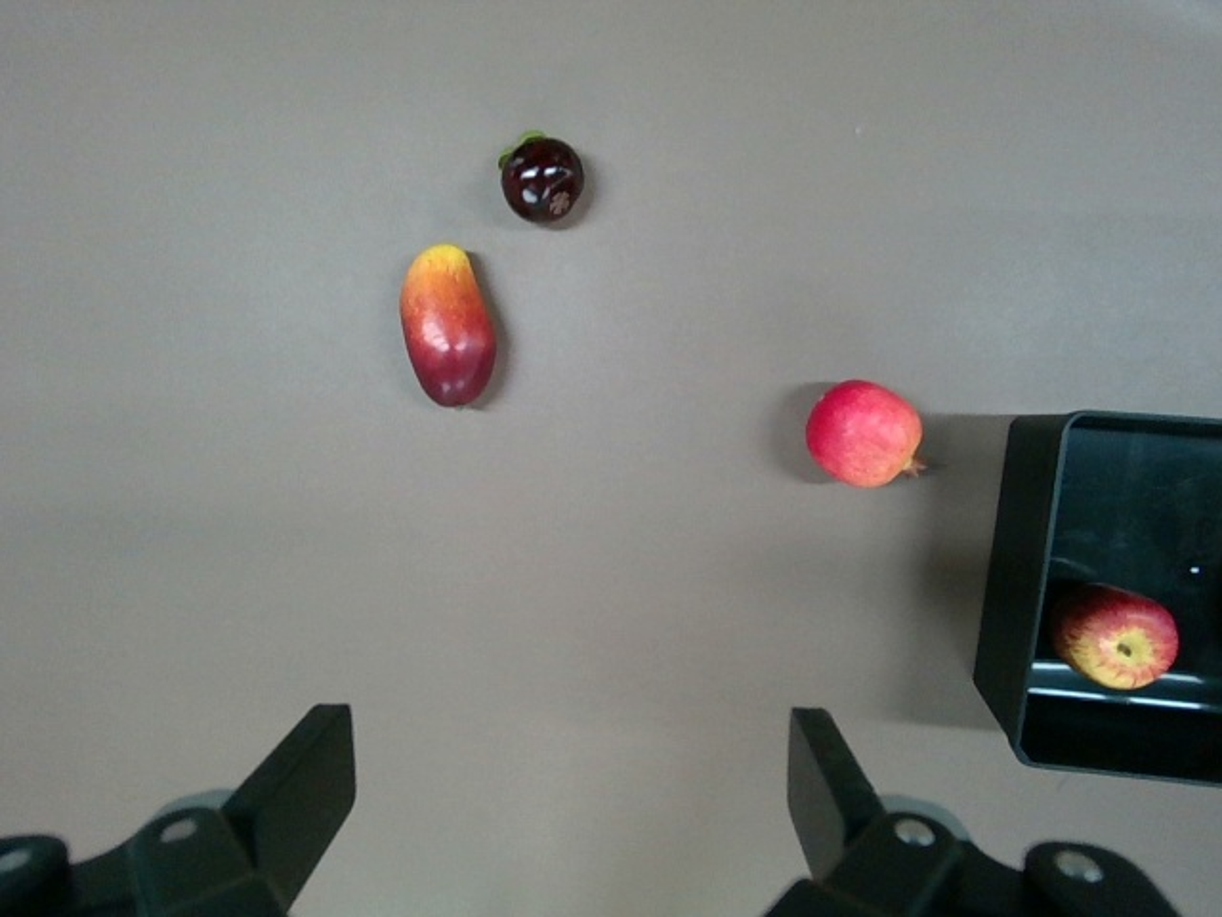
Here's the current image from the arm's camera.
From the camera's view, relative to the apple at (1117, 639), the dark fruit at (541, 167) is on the left.
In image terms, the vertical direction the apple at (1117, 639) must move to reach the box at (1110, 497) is up.
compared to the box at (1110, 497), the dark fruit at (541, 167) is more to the left in this shot.
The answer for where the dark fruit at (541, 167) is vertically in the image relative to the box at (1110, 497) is up.
